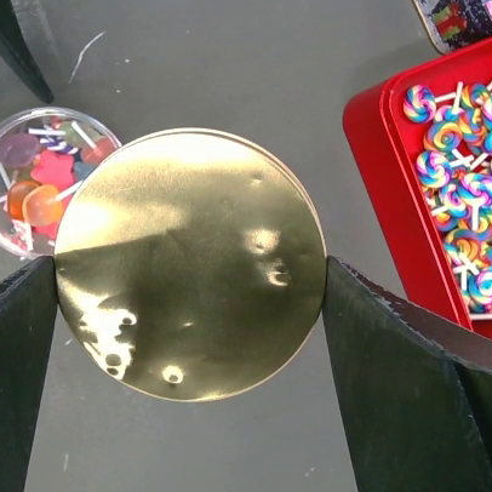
**Question:** red tray visible?
**Answer:** yes

**Question:** What's the grasp width for the gold lid @ column 190, row 262 (millimetres)? (Use missing if it's out of view.)
**Answer:** 80

